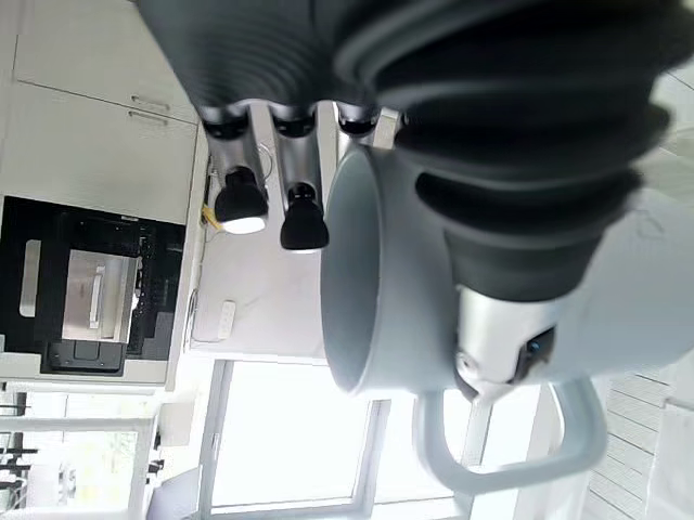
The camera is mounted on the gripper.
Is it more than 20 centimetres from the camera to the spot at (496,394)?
No
